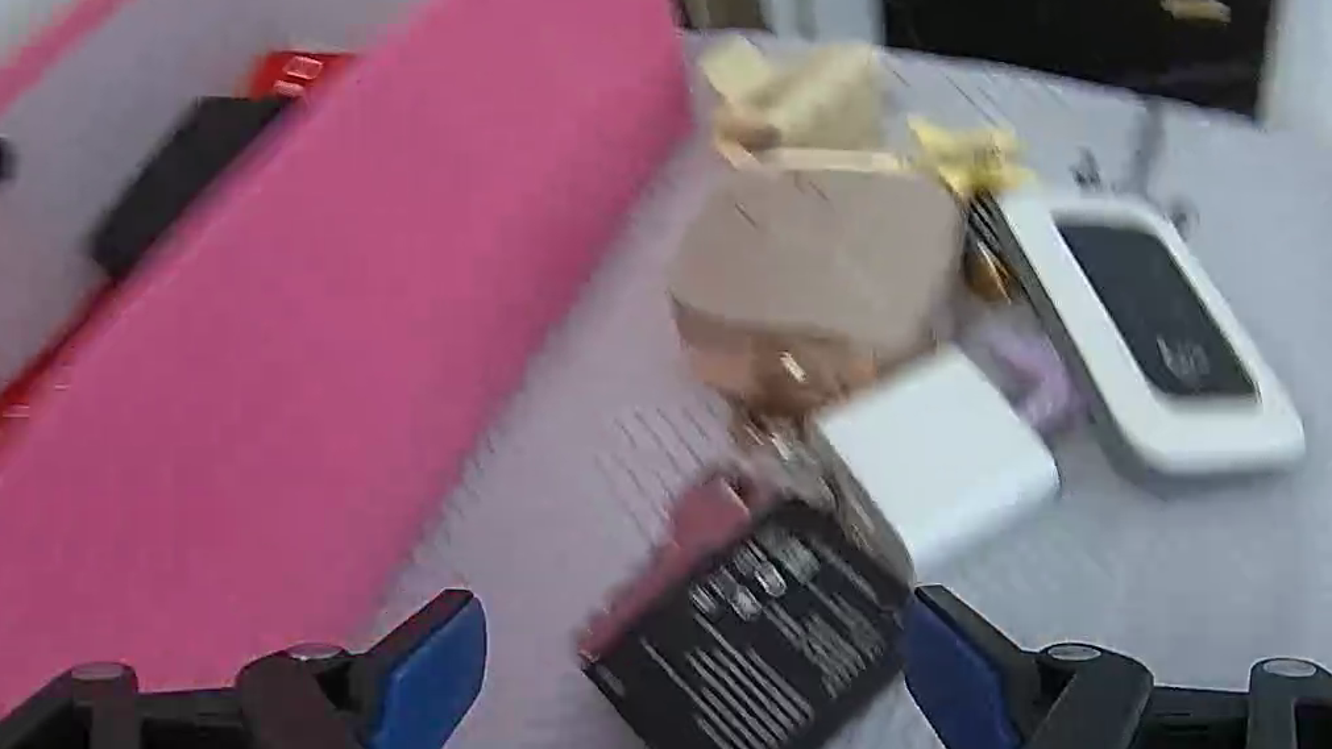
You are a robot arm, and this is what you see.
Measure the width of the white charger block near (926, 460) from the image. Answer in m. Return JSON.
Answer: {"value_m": 0.044}
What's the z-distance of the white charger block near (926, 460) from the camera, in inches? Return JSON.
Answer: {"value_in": 8.1}
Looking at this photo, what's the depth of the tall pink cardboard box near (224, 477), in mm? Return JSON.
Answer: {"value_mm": 179}
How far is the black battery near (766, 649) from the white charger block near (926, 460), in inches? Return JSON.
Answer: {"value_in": 2.1}
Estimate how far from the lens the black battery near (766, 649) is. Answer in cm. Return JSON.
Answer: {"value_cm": 20.1}
